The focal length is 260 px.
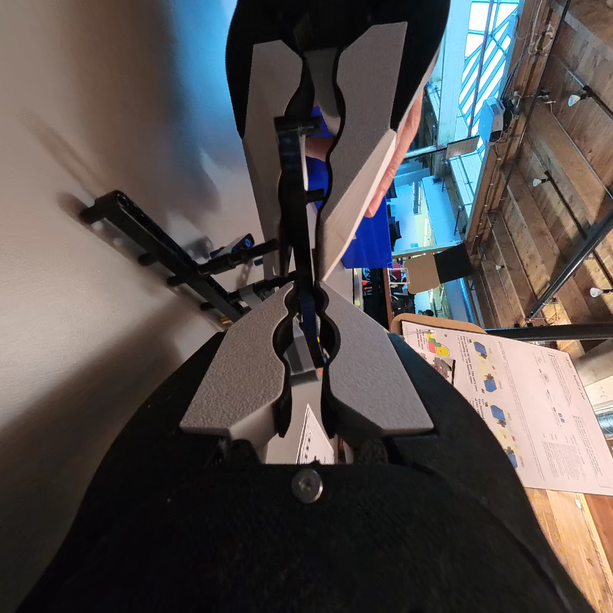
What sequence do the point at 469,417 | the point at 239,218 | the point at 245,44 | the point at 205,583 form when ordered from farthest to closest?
the point at 239,218 → the point at 245,44 → the point at 469,417 → the point at 205,583

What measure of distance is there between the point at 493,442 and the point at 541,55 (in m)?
6.43

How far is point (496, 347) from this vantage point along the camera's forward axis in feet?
1.85

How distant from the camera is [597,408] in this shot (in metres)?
2.96

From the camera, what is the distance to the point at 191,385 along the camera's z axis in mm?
74

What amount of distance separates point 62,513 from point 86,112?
0.448 feet

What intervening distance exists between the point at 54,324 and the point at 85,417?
0.106 feet

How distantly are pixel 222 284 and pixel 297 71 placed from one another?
0.11 metres

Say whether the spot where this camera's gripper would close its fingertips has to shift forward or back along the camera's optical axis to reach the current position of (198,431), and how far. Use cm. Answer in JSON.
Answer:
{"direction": "back", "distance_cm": 9.0}

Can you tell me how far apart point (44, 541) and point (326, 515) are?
0.09 m

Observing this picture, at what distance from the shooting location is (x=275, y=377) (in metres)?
0.08

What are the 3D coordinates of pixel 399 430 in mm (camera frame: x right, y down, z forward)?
(23, 31, 63)

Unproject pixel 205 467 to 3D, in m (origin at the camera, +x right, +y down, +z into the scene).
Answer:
(-0.022, 0.035, 0.056)

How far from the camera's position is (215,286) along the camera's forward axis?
0.13 meters

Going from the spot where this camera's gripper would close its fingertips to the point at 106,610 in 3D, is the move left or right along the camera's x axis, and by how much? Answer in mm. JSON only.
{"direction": "left", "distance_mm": 28}

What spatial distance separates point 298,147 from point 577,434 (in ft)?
2.46

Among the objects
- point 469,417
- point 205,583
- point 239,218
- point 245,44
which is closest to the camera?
point 205,583

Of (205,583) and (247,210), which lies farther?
(247,210)

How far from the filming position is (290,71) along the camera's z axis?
11.0 centimetres

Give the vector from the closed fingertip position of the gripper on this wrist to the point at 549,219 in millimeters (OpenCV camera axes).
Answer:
(4201, -1483, 4291)

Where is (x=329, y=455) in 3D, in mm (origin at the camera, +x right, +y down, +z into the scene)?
(29, 191, 330)

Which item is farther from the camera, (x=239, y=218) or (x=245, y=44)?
(x=239, y=218)

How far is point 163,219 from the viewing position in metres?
0.12

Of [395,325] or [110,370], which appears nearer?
[110,370]

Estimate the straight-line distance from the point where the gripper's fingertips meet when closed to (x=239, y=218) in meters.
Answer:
0.08

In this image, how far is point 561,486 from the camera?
0.45 meters

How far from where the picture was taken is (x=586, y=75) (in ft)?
11.01
